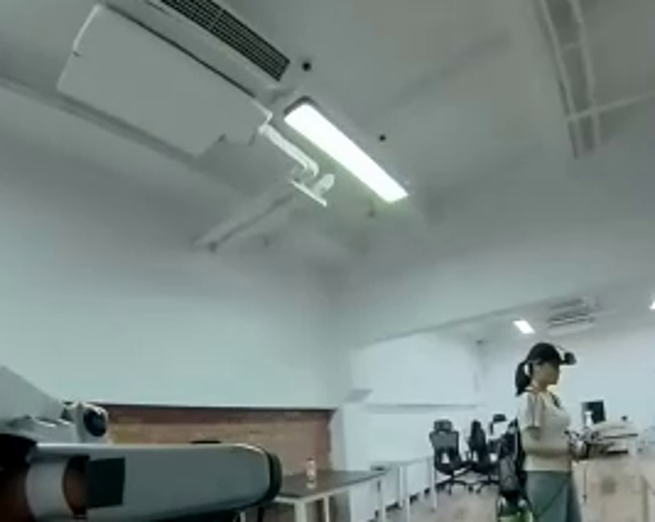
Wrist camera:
**How far into the scene is point 126,332, counting from the camera? Tell me briefly.**
About 2.52 m from the camera.

**What's the z-distance of point 366,45 from the camera? Tell me briefly.**
2.41 m from the camera.

**how far away is point 57,518 from the camera in this shot
Tell me briefly.**
0.12 m, roughly.

**please estimate depth for point 430,35
Tell me briefly.**
That's 2.35 m.

**camera-to-point 150,317 minus camera-to-point 548,444? Tell me briefly.**
1.16 m behind.

**Point 325,258 is less than 2.6 m from camera, true? Yes or no?**
No

